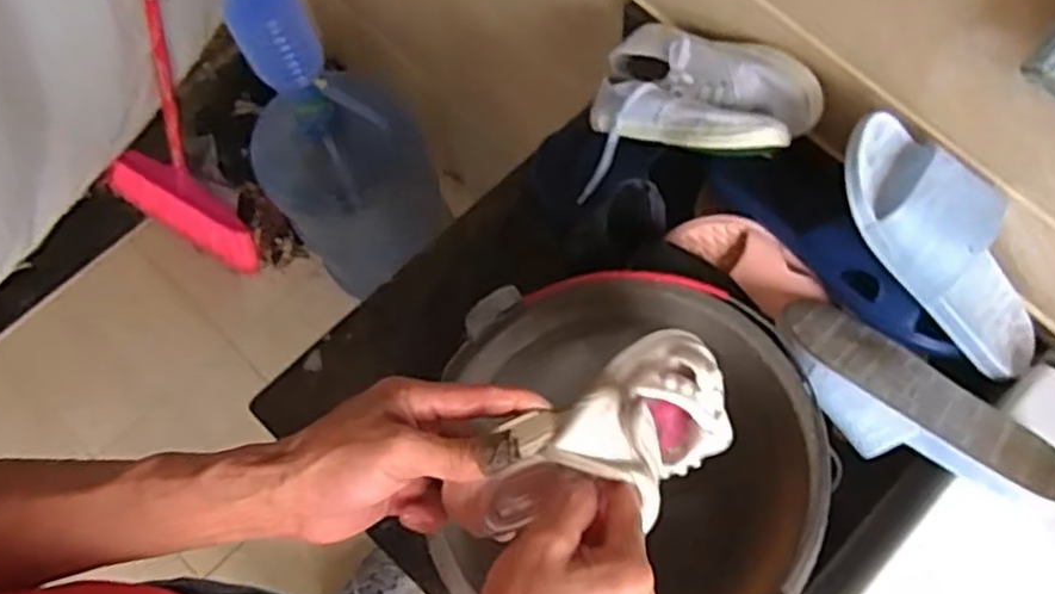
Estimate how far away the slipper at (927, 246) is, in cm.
61.4
